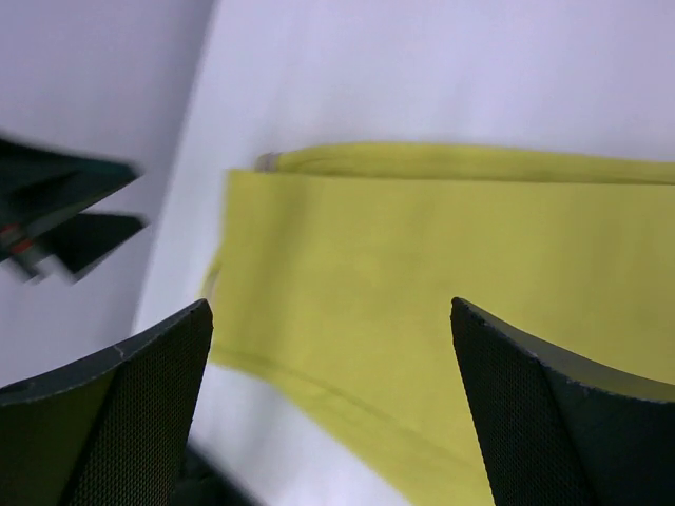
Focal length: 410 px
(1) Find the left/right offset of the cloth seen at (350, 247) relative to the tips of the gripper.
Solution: 1.7 cm right
